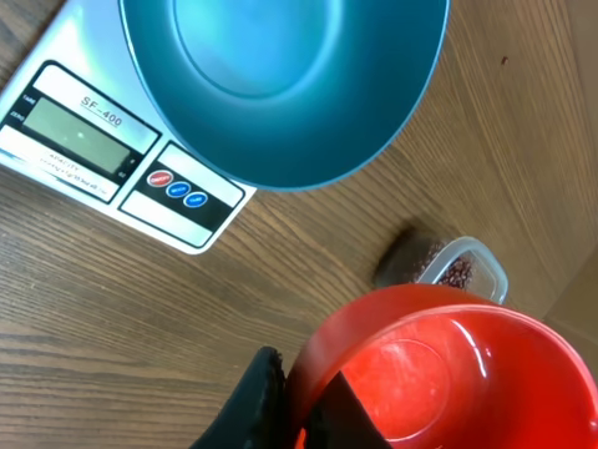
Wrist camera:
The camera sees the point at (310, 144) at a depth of 242 mm.
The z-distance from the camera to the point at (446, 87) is 389 mm.
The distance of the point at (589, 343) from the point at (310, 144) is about 761 mm.
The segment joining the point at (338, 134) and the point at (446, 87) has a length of 204 mm.
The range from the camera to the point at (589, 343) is 727 mm.
